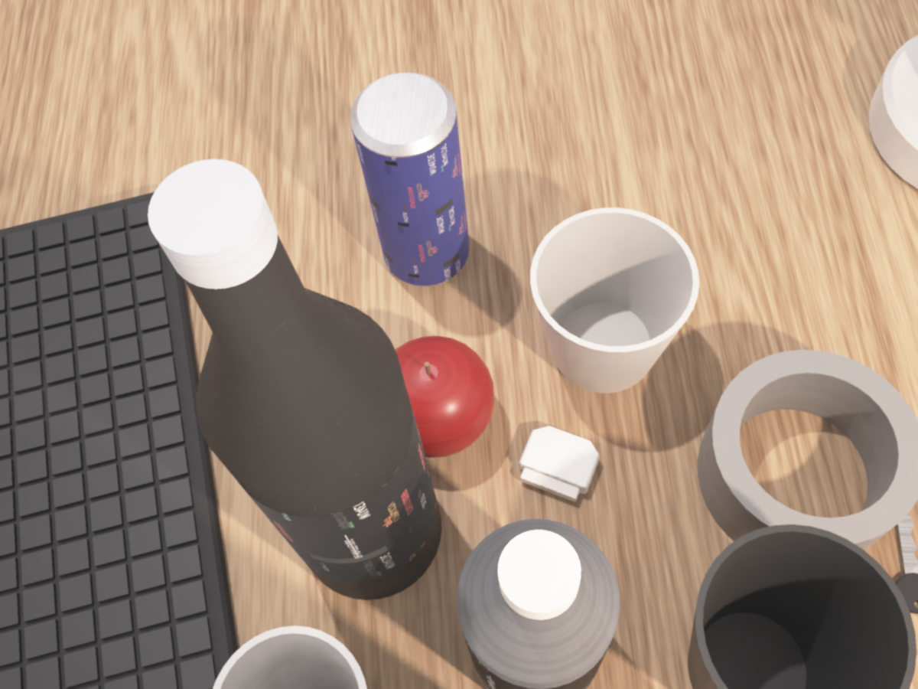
[request] Based on this photo, what's the distance between the cup @ (612, 295) and the can @ (413, 175)?
[reply] 5.8 inches
[request] Which of the bottle @ (299, 391) and the can @ (413, 175) is the camera farther from?
[reply] the can
[request] Less than 10 inches from the camera: is that where the cup @ (612, 295) is?
[reply] no
[request] At what distance from the camera does the surface at (223, 443) appear?
[reply] 13.1 inches
[request] In terms of distance to the camera, which is greater: the surface at (100, 60) or the surface at (389, 525)?
[reply] the surface at (100, 60)
[request] Camera distance of the surface at (444, 187)?
[reply] 19.8 inches
[request] So how far away from us is the surface at (69, 433) in this picture?
[reply] 21.1 inches
